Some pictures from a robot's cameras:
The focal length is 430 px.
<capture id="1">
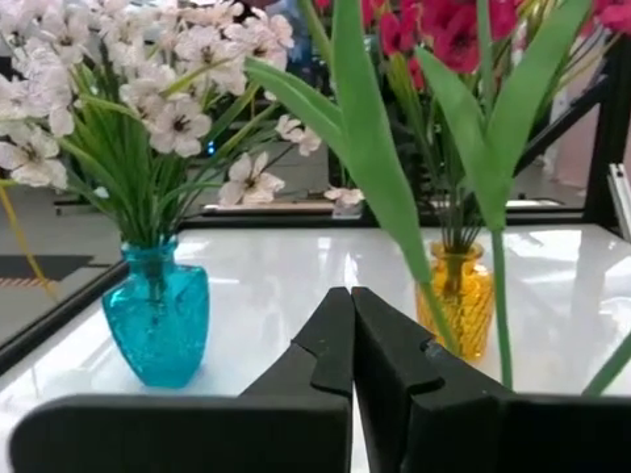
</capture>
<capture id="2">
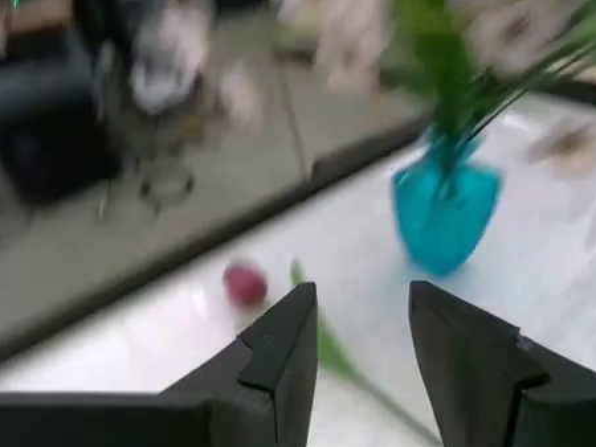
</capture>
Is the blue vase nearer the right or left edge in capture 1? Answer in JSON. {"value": "left"}
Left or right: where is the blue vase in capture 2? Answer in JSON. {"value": "right"}
